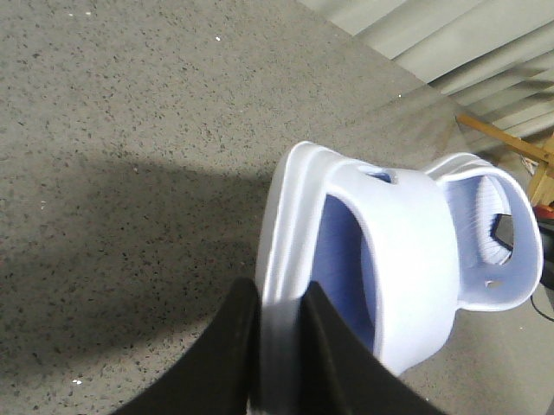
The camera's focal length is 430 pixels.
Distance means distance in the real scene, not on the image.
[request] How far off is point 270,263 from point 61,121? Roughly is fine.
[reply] About 0.19 meters.
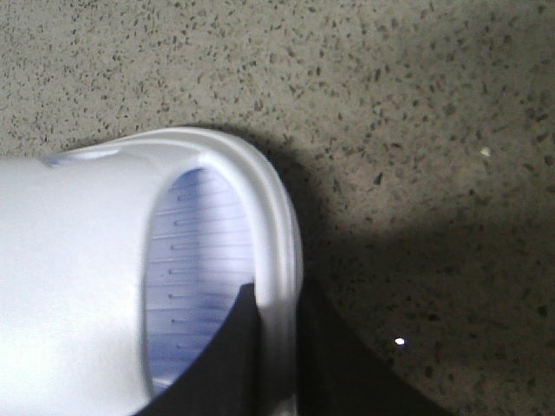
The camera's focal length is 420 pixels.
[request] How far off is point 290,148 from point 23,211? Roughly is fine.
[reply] About 0.08 meters.
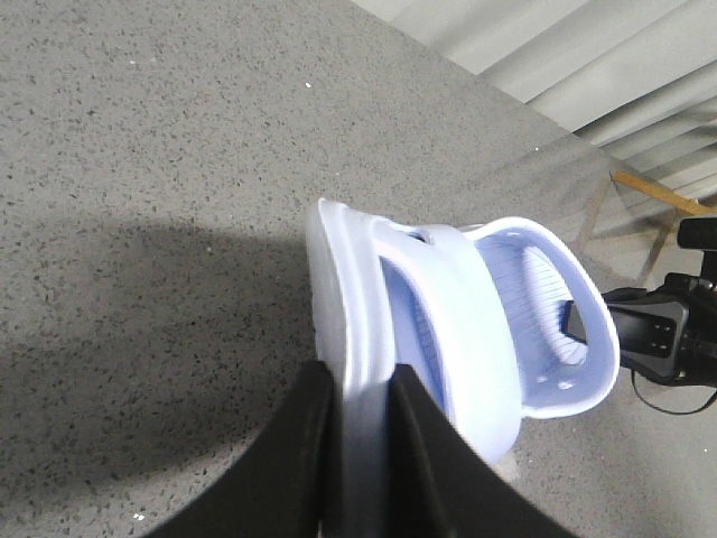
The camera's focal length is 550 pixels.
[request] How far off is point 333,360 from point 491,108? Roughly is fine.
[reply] About 0.59 meters.
